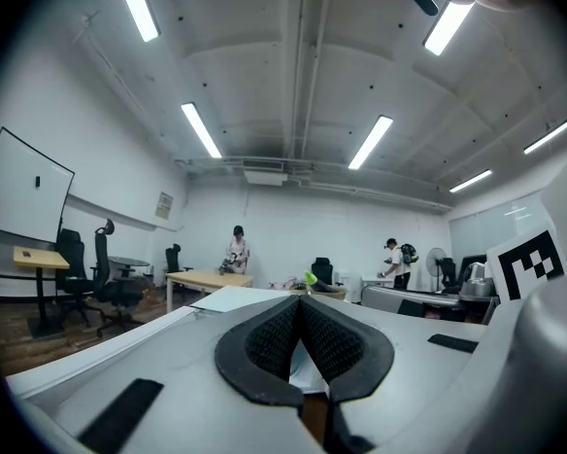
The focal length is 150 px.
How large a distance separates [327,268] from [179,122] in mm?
4464

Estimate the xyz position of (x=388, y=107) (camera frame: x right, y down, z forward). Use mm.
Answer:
(1873, -2181, 1812)

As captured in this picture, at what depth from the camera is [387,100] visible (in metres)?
1.689

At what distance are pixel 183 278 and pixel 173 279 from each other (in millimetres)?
186

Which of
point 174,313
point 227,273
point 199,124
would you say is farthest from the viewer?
point 227,273

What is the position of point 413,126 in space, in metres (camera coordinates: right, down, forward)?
(2.645, -2.083, 2.002)

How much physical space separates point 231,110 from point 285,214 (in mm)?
2586

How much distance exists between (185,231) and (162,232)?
2.073 ft

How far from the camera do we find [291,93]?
1.787m

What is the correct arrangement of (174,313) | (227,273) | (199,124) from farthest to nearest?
1. (227,273)
2. (199,124)
3. (174,313)

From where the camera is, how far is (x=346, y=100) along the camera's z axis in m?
1.924

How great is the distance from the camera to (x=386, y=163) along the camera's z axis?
3.346m

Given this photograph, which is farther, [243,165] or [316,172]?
[316,172]

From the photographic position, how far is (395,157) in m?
3.040

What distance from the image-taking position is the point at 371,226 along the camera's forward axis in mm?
3612

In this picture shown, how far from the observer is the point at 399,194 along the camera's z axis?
3.152 m

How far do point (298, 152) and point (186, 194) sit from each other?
133.06 inches

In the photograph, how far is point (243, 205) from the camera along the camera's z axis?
3798 millimetres

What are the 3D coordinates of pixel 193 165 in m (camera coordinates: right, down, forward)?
(-2.244, -1.498, 3.206)

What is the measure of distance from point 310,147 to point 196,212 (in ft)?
11.328

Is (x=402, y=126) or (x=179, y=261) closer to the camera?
(x=402, y=126)

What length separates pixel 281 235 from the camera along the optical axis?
3.626 m

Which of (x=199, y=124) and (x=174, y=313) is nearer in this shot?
(x=174, y=313)
